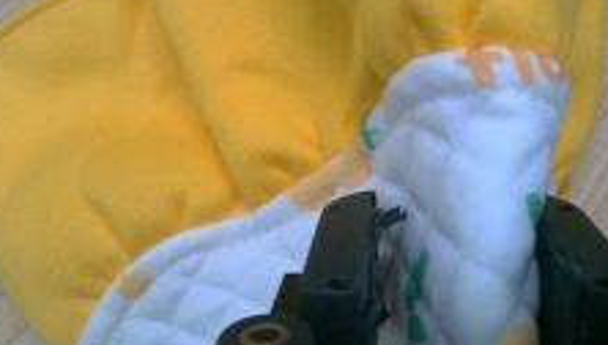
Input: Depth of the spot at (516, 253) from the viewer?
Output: Relative to the camera, the spot at (516, 253) sits at a depth of 80 millimeters.
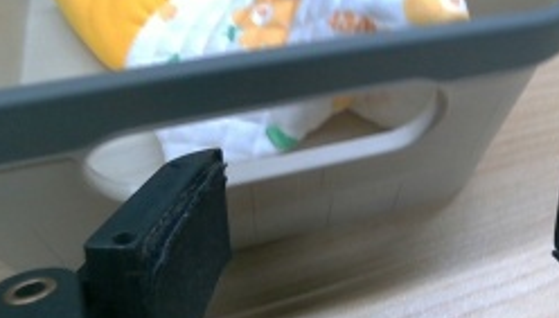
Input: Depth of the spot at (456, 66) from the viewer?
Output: Relative to the camera, the spot at (456, 66) sits at a depth of 110 millimeters.
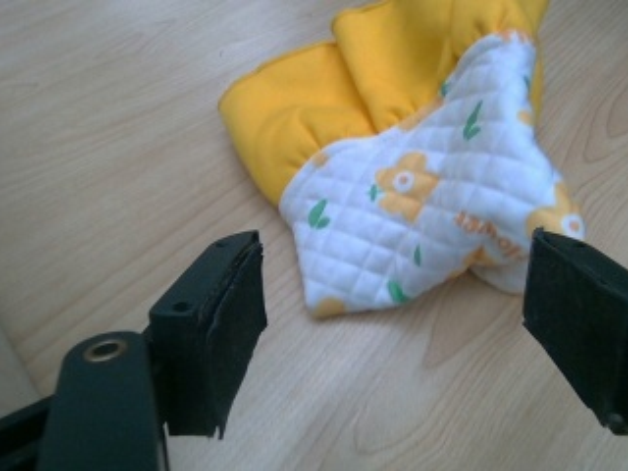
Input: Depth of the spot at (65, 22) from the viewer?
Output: Relative to the camera, the spot at (65, 22) sits at a depth of 312 millimeters.
